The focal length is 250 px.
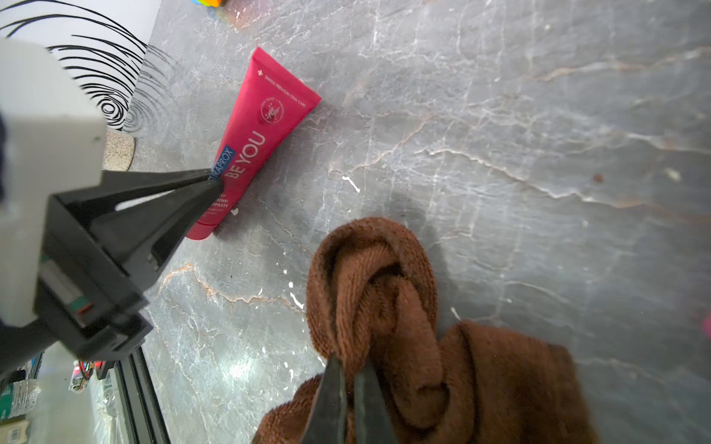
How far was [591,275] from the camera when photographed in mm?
80

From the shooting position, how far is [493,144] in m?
0.102

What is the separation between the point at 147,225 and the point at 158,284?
18.6cm

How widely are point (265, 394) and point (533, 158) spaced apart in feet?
0.601

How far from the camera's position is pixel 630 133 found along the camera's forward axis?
3.12 inches

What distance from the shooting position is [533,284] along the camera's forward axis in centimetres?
8.8

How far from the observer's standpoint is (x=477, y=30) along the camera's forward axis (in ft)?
0.369

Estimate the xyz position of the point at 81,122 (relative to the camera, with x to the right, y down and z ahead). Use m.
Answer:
(-0.068, -0.023, 0.063)

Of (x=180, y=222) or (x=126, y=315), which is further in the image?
(x=180, y=222)

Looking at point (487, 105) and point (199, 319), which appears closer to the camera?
point (487, 105)

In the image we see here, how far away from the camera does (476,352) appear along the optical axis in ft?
0.265

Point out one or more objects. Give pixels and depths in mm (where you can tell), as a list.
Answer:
- tube [265, 126]: 162 mm
- brown cloth [385, 288]

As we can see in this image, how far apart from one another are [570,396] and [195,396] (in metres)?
0.240

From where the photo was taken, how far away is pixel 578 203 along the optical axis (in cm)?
8.4

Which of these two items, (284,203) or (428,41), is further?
(284,203)

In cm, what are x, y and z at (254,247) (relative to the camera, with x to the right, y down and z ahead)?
(-6.9, 1.8, 18.3)

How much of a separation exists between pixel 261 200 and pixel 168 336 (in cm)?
17.0

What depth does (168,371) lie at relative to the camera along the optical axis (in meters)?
0.230
